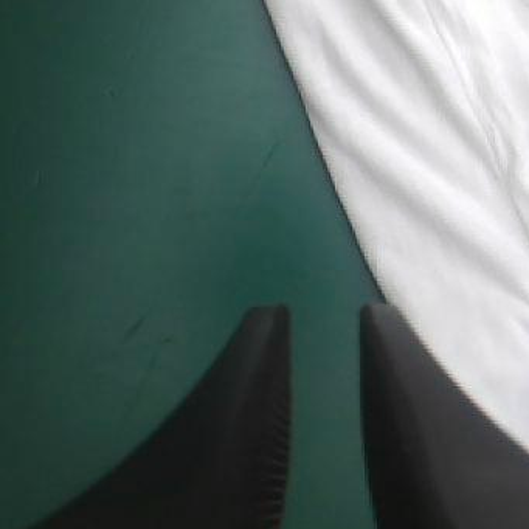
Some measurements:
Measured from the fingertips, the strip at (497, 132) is 20.1 centimeters away.
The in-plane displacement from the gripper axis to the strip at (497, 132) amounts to 7.3 centimeters to the right and 2.4 centimeters down.
